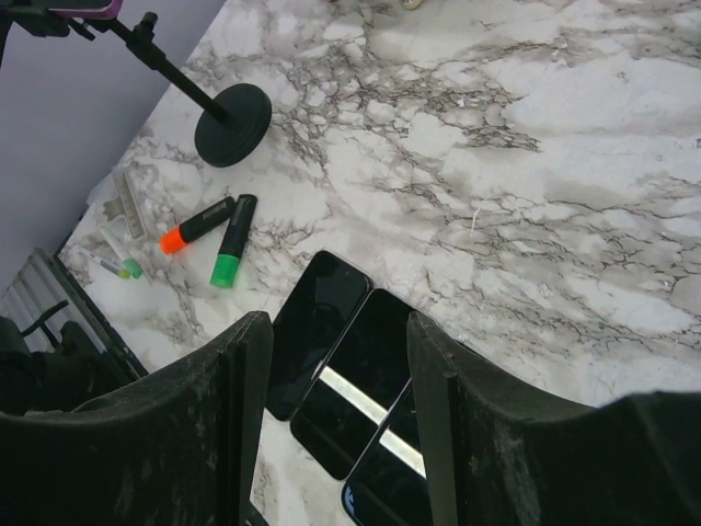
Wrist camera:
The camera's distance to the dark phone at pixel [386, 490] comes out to 31 centimeters.
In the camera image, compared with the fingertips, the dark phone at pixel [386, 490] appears lower.
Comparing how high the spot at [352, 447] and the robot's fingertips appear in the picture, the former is lower.
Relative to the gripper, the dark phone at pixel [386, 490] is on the right.
